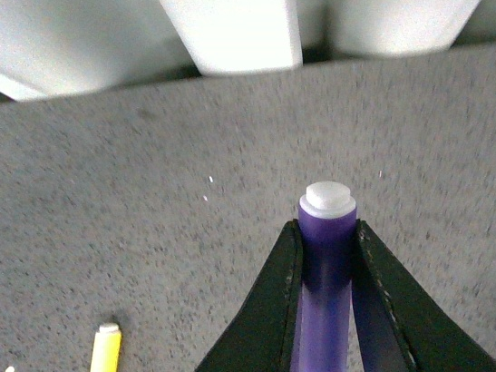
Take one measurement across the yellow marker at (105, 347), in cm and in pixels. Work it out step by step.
Actual size ≈ 1.7 cm
Endpoints: (93, 346), (119, 350)
Apparent size = √((119 - 93)² + (350 - 346)²) = 26 px
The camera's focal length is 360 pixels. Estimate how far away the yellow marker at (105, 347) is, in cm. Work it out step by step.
Distance = focal length · actual size / apparent size = 360 · 1.7 / 26 = 23.5 cm
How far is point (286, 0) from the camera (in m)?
0.230
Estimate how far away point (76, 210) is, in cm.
28.5
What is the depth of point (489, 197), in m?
0.278
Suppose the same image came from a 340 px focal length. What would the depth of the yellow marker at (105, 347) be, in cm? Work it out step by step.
Distance = focal length · actual size / apparent size = 340 · 1.7 / 26 = 22.2 cm
